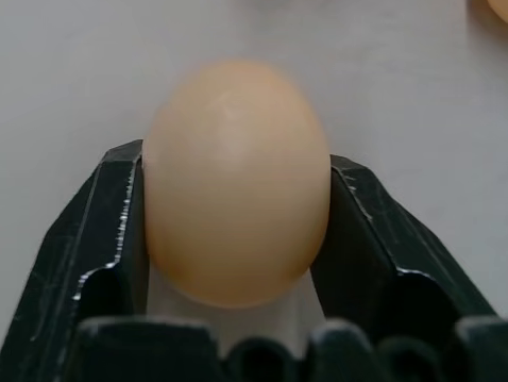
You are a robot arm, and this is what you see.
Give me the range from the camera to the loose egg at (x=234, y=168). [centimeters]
7.0 centimeters

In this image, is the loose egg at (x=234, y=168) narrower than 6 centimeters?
Yep

